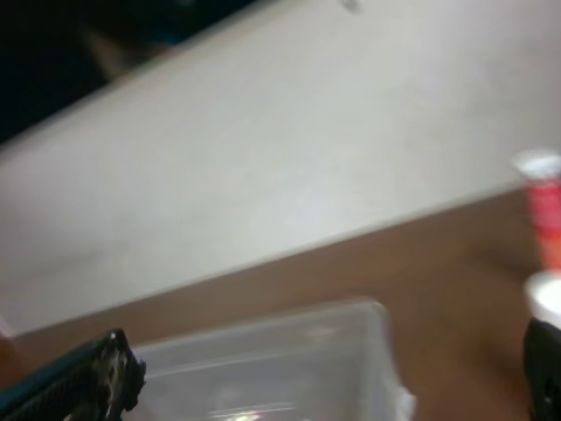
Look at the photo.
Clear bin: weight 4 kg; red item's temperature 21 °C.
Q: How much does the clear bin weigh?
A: The clear bin weighs 4 kg.
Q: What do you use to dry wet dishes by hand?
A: A dish towel
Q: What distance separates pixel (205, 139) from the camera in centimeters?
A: 65.3 cm.
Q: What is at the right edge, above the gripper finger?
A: It is a blurry red cylindrical item with a white top.
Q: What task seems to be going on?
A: The gripper seems to be reaching toward a clear bin, perhaps to pick something up or put something in, but the exact task isn't clear.
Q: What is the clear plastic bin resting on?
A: A brown surface
